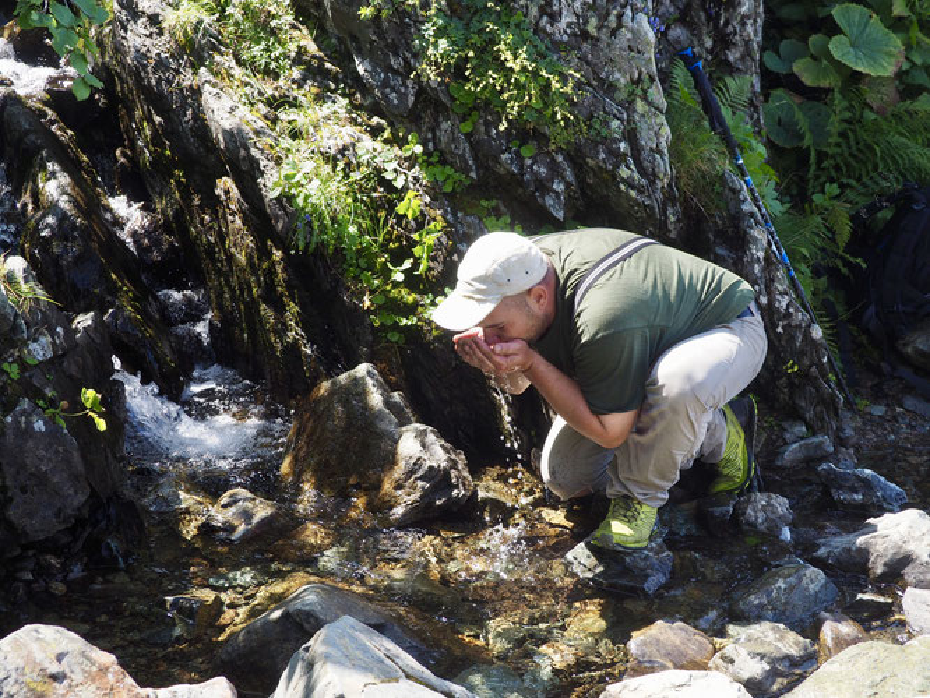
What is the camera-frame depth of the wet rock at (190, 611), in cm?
437.9
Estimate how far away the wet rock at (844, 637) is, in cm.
427.0
